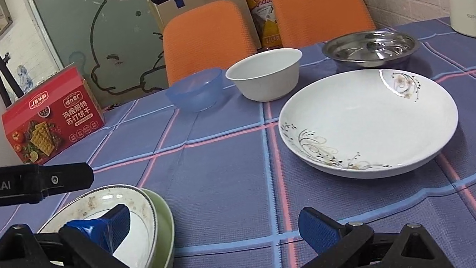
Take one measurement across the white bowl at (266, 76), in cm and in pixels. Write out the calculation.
Real size ≈ 8.7 cm
Opposite edges: (235, 84), (299, 67)
Size in pixels = √((299 - 235)² + (84 - 67)²) = 66 px
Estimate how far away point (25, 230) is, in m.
0.072
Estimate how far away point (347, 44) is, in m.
0.347
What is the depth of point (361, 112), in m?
0.256
